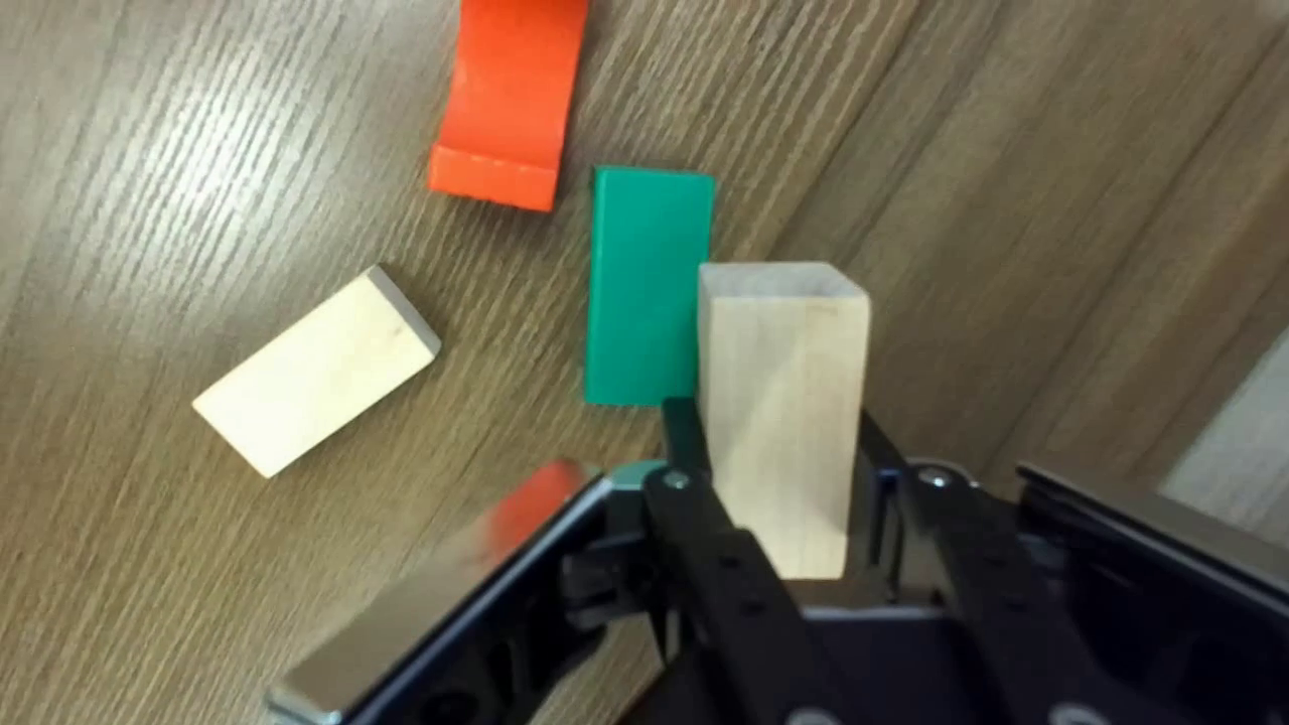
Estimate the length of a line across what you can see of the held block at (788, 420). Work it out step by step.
Real size ≈ 3.2 cm
Edge pixels: (702, 420), (858, 420)
Size in pixels = 858 − 702 = 156 px
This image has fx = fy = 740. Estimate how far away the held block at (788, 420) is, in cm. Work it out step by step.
Distance from the camera = focal length × real size ÷ size in pixels = 740 × 3.2 ÷ 156 = 15.2 cm
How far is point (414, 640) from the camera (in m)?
0.088
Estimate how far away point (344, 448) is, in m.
0.222
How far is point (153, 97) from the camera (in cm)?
18.7
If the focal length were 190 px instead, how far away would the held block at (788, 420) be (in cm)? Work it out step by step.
Distance from the camera = focal length × real size ÷ size in pixels = 190 × 3.2 ÷ 156 = 3.9 cm
